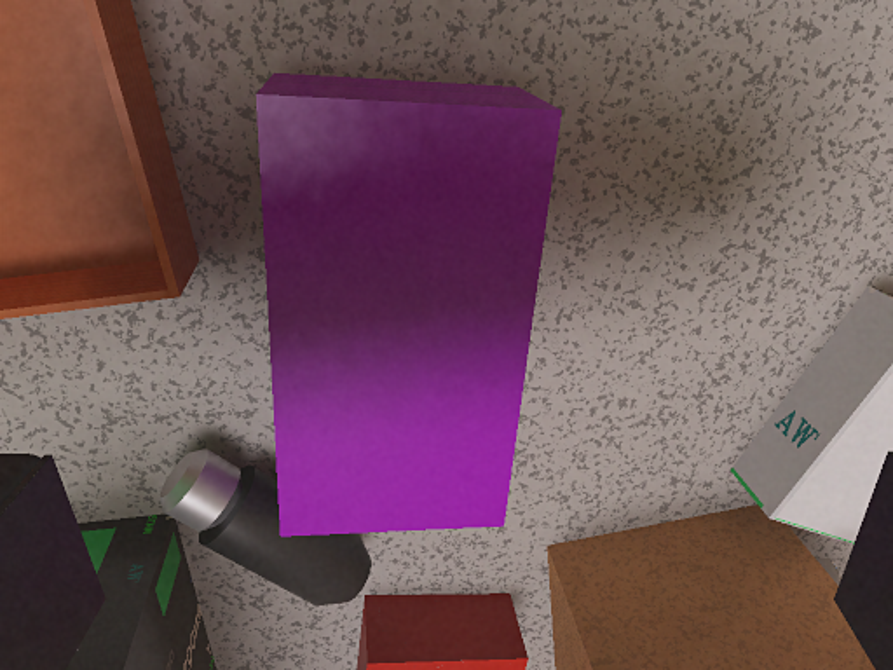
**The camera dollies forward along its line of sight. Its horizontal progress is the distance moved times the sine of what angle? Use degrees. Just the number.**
28

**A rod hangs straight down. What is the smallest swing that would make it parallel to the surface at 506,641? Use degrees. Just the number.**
0

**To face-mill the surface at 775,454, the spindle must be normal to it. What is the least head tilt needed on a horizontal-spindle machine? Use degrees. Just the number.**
0

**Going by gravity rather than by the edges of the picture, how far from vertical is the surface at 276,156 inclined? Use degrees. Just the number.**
90

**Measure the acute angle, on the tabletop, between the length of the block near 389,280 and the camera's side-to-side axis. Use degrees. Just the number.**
86

